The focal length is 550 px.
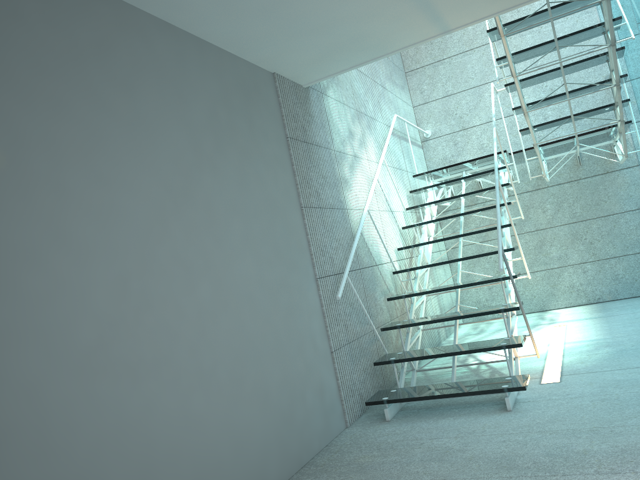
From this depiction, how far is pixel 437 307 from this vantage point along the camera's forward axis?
5.13 m

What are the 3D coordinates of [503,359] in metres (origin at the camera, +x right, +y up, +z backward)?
(1.26, -0.95, -3.82)

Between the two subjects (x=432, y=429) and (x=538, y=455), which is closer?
(x=538, y=455)

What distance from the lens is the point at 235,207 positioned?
249 cm

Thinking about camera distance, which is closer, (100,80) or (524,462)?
(100,80)

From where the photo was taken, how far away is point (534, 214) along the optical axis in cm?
562

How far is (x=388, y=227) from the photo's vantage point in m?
4.37

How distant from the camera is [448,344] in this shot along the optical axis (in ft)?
16.0

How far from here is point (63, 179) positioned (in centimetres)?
167

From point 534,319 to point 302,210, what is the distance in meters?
3.16

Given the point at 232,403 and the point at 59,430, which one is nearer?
the point at 59,430

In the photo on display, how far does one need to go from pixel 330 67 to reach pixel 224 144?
106 centimetres

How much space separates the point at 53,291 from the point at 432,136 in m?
5.05

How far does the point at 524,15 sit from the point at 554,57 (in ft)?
1.79

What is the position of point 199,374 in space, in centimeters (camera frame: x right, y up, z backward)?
(-44, -56, -202)

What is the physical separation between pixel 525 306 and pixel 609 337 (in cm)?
188

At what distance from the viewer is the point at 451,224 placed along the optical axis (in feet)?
19.6

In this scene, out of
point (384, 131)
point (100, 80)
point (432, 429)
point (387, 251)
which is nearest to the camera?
point (100, 80)

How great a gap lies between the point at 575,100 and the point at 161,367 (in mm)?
5014

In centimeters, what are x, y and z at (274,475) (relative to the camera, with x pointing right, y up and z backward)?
(-19, -105, -229)

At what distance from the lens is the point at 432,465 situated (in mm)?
2187

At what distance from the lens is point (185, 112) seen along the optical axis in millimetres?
2316

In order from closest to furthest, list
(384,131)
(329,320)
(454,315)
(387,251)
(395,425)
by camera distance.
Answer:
(395,425) → (329,320) → (454,315) → (387,251) → (384,131)
